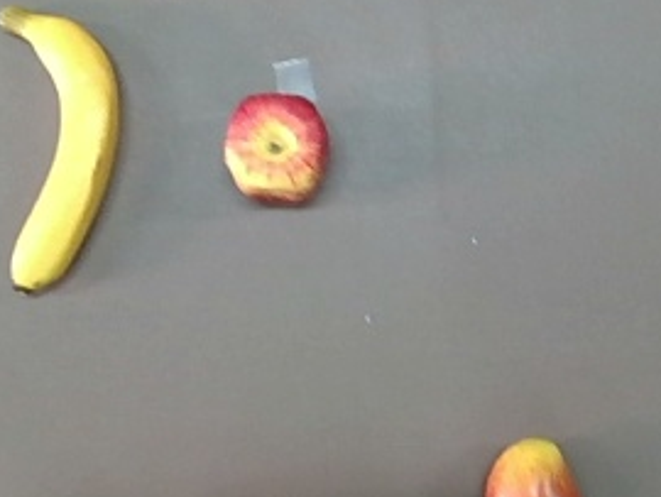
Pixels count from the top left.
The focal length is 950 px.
Question: Counting pixel rows from the top of the image, which of the banana at pixel (77,62) or the red apple at pixel (280,140) has the higher row index?
Answer: The red apple

Question: If you nudge a selection box from the banana at pixel (77,62) to the red apple at pixel (280,140) on this image using arrow keys, do you press left or right?
Answer: Right

Question: If a person described the red apple at pixel (280,140) as being to the left of the banana at pixel (77,62) here, did they get it right?
Answer: No

